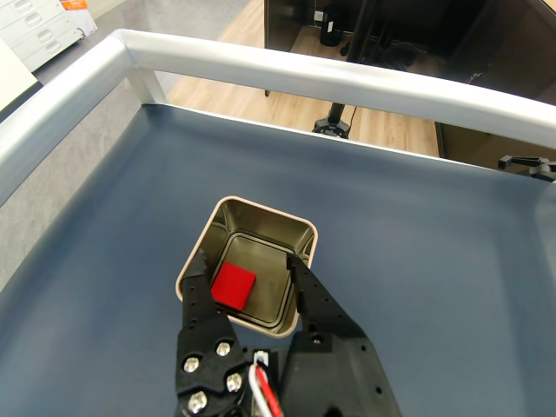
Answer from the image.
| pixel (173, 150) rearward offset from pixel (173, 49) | 6.8 cm. |
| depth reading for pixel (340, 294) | 24.2 cm. |
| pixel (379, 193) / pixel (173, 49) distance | 34.1 cm. |
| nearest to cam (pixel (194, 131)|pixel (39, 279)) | Pixel (39, 279). |
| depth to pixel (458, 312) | 22.8 cm. |
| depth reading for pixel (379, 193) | 30.2 cm. |
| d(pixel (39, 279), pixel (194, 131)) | 28.6 cm. |
